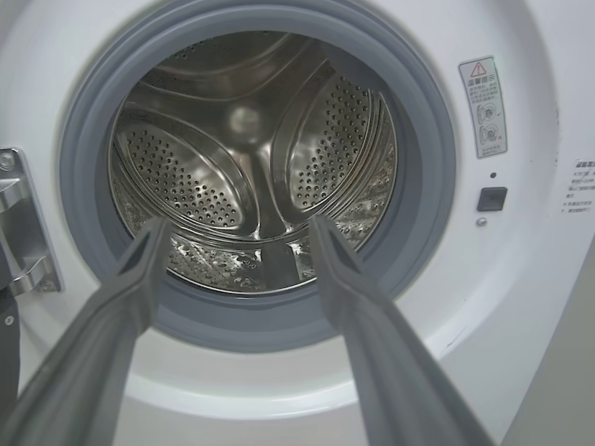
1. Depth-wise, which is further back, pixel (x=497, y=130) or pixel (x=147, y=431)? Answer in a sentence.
In terms of distance to the camera, between pixel (x=497, y=130) and pixel (x=147, y=431) the larger belongs to pixel (x=147, y=431).
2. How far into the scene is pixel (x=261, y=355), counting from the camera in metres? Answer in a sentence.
The distance from the camera to pixel (x=261, y=355) is 0.392 meters.
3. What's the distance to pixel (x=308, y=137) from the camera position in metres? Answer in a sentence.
In this image, the depth of pixel (x=308, y=137) is roughly 0.683 meters.
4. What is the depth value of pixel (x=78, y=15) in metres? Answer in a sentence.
The camera sees pixel (x=78, y=15) at a depth of 0.221 meters.
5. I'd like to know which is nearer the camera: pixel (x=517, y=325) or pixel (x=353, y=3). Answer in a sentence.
Pixel (x=517, y=325) and pixel (x=353, y=3) differ in depth, and the closer of them is pixel (x=353, y=3).
